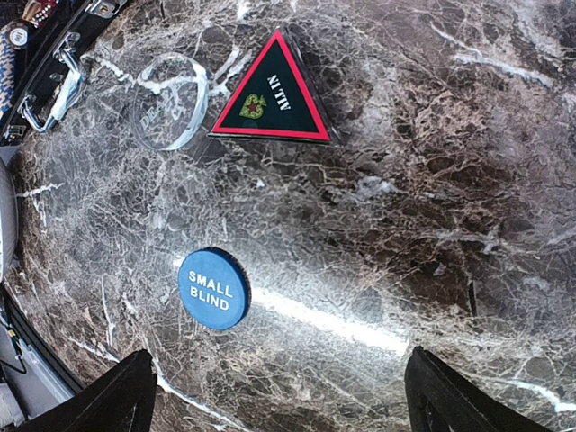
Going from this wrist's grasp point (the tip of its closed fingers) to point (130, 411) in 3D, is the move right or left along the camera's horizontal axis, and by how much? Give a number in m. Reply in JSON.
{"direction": "left", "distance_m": 0.048}

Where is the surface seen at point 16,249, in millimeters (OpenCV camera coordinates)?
(-376, 47, 329)

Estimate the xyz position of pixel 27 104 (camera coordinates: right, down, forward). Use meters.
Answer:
(-0.253, -0.112, 0.224)

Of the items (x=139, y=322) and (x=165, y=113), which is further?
(x=139, y=322)

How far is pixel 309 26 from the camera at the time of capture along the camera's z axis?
131mm

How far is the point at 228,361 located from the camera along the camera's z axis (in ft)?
0.578

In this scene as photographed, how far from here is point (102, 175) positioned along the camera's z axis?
209mm

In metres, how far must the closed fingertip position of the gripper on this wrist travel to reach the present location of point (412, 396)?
0.046

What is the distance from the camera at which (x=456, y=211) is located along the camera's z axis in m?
0.115

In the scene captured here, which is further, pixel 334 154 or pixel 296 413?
pixel 296 413

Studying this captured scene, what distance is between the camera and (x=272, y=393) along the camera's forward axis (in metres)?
0.166

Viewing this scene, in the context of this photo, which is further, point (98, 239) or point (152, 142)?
point (98, 239)

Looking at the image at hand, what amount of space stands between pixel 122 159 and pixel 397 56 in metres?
0.183

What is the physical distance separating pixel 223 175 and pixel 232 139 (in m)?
0.020

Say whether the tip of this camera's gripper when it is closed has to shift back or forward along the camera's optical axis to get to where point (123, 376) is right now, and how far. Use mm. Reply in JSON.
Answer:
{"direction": "back", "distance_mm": 20}

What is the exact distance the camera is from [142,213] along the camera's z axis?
19.2 centimetres

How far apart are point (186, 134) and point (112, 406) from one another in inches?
5.49

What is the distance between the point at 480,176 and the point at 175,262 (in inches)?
6.75

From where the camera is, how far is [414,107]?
11.8 cm

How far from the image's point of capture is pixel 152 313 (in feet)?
0.659

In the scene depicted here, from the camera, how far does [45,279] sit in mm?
287

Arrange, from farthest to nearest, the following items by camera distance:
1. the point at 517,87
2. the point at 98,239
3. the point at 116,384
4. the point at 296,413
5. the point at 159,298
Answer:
the point at 98,239 > the point at 159,298 > the point at 296,413 > the point at 517,87 > the point at 116,384

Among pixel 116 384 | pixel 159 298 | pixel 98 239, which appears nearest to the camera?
pixel 116 384

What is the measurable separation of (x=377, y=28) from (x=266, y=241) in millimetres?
117

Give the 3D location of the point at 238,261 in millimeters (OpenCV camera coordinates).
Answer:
(-22, 24, 163)

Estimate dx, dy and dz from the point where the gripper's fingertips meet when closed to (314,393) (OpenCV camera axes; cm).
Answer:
(1.9, 4.8, 6.0)
